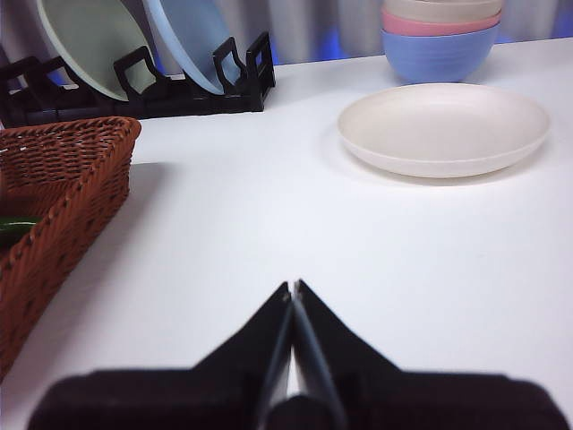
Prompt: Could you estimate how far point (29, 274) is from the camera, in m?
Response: 0.235

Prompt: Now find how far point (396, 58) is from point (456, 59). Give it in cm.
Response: 7.6

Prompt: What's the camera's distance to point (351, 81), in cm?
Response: 63.1

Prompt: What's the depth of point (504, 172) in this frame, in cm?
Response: 36.0

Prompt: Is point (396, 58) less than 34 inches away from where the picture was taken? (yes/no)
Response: Yes

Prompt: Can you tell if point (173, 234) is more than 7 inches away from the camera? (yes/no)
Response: Yes

